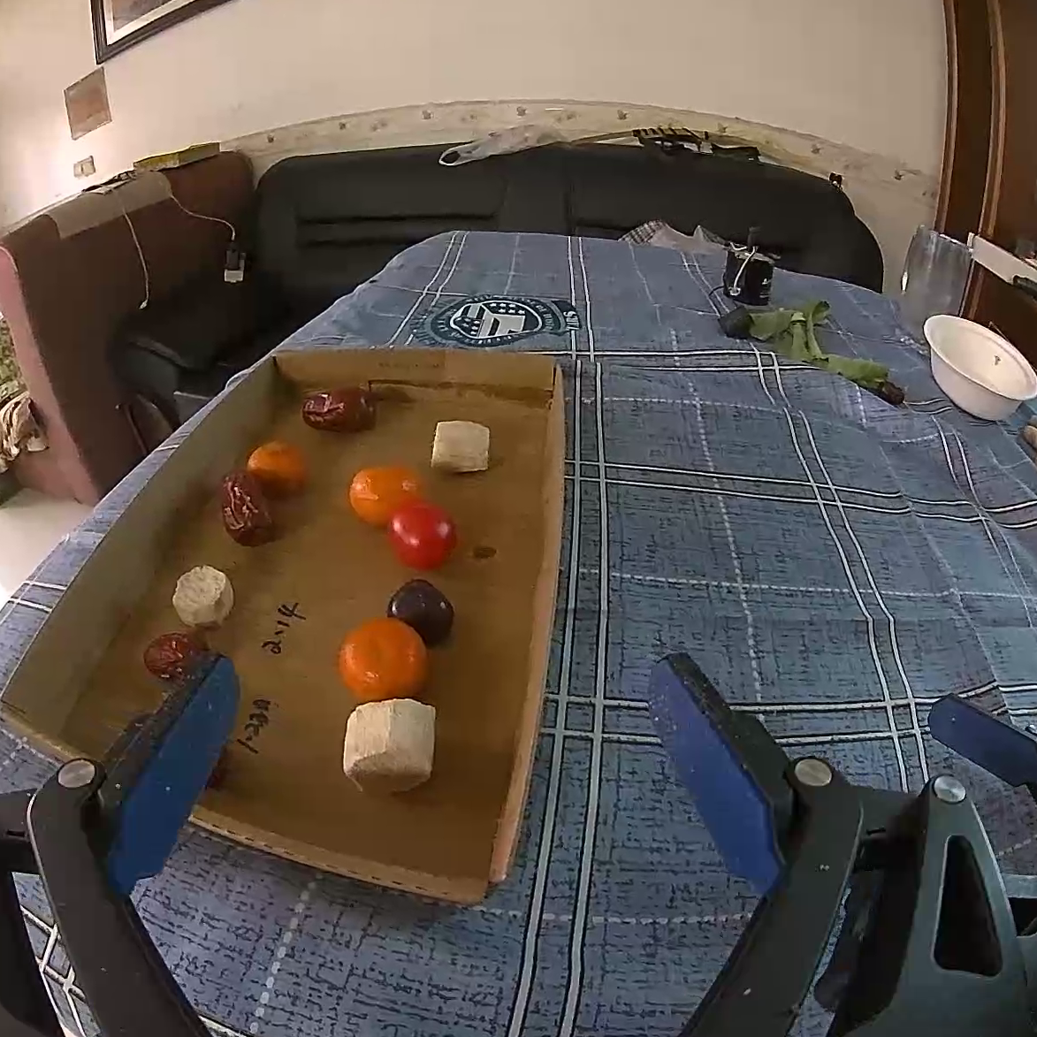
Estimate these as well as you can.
> How far does the camera sit from the date at (x=341, y=410)? No need to be exact.
326 mm
> Which is more close to camera, the red tomato at (x=420, y=529) or the cardboard tray?
The cardboard tray
> I'd like to know the distance between the red tomato at (x=420, y=529) and the cardboard tray at (x=445, y=837). No need to be exact.
129 mm
> Jaw opening for the red tomato at (x=420, y=529)? No need to be exact.
29 mm
